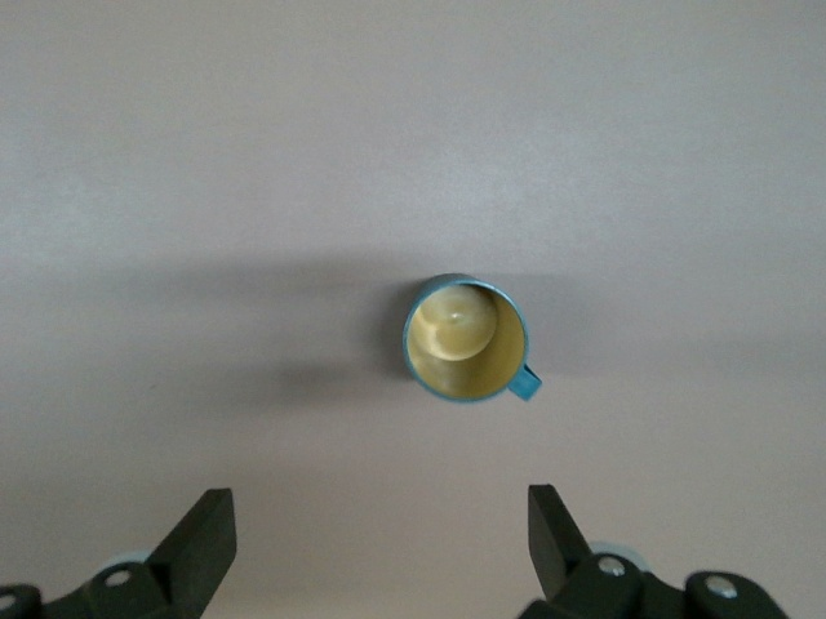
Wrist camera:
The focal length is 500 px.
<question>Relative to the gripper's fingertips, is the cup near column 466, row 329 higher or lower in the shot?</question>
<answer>higher</answer>
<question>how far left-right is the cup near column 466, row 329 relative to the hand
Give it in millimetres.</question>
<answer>55 mm to the right</answer>
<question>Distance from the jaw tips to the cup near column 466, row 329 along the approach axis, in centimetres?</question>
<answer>25.8 cm</answer>
